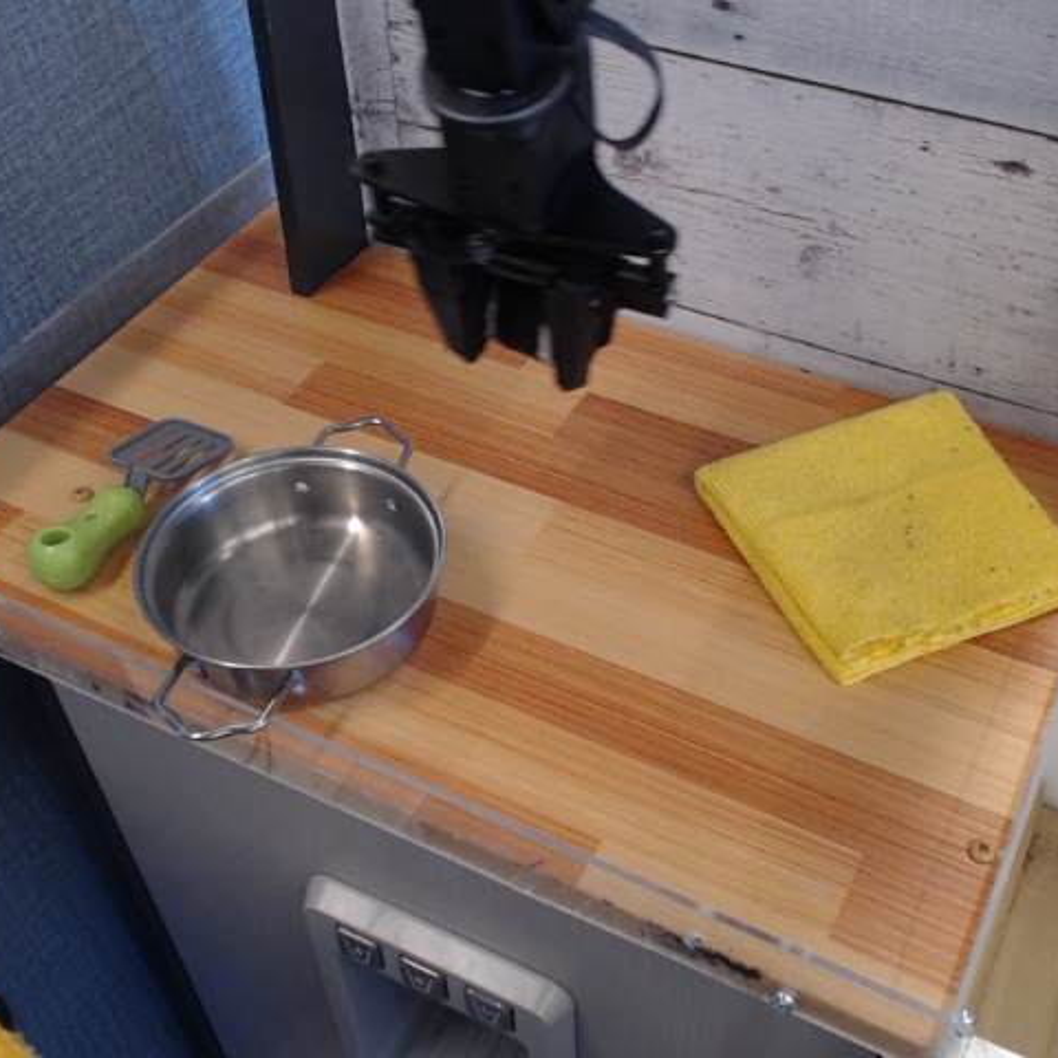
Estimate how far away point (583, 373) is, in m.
0.428
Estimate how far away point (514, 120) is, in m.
0.349
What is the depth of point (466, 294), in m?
0.430
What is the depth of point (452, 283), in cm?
41.7
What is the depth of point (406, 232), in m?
0.418
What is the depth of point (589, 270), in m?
0.398
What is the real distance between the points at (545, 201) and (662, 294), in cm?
4.4
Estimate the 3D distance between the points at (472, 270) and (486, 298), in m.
0.019
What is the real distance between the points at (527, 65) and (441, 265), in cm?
8.2
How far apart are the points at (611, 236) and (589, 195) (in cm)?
1.9
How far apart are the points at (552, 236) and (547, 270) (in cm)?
2.1
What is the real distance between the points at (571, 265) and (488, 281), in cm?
5.3
